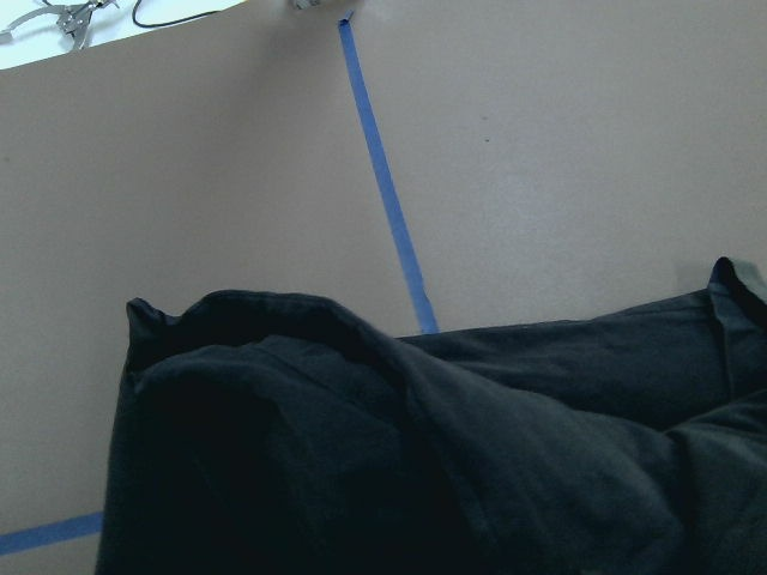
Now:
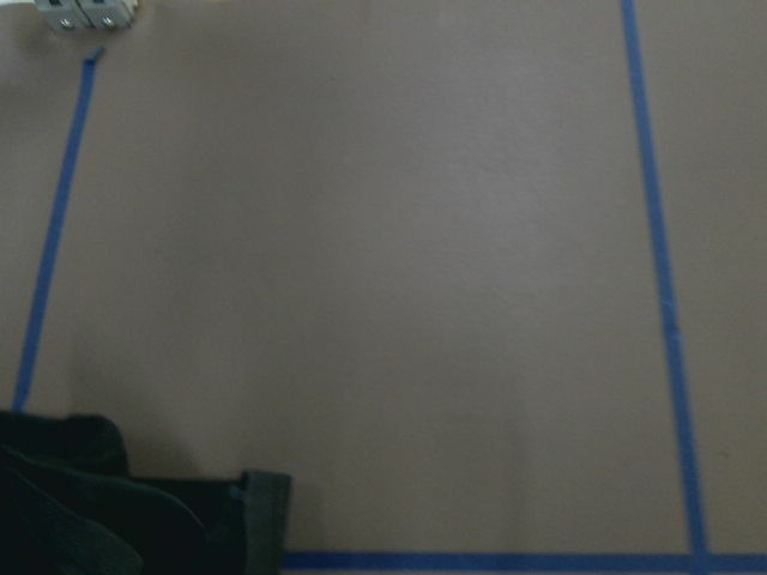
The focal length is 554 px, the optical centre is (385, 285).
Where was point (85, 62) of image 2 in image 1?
[340, 22]
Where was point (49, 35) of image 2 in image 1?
[295, 16]
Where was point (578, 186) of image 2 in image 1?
out of view
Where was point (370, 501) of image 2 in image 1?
out of view
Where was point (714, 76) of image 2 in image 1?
out of view
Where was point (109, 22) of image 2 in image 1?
out of view
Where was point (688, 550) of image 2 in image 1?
out of view
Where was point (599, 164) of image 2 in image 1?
out of view
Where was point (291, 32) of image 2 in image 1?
out of view
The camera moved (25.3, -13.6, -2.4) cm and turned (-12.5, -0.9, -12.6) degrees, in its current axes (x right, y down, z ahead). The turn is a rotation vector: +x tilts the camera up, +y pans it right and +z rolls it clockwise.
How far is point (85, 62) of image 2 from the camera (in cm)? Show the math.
In image 1: (340, 22)
Lens distortion: small
Without the rotation = (340, 22) rotated by (12.5, 0.9, 12.6) degrees = (424, -148)
Disparity in x = 424 − 85 = 339 px
Pixels from centre = 424 − 385 = 39 px
Depth = (focal length × move right − pixels from centre × move ahead) ÷ disparity = (554 × 25.3 − 39 × (-2.4)) ÷ 339 = (14016.2 − (-93.6)) ÷ 339 = 14109.8 ÷ 339 = 41.6 cm
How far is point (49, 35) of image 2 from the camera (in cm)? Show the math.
In image 1: (295, 16)
Lens distortion: small
Without the rotation = (295, 16) rotated by (12.5, 0.9, 12.6) degrees = (375, -168)
Disparity in x = 375 − 49 = 326 px
Pixels from centre = 375 − 385 = -10 px
Depth = (focal length × move right − pixels from centre × move ahead) ÷ disparity = (554 × 25.3 − (-10) × (-2.4)) ÷ 326 = (14016.2 − 24) ÷ 326 = 13992.2 ÷ 326 = 42.9 cm
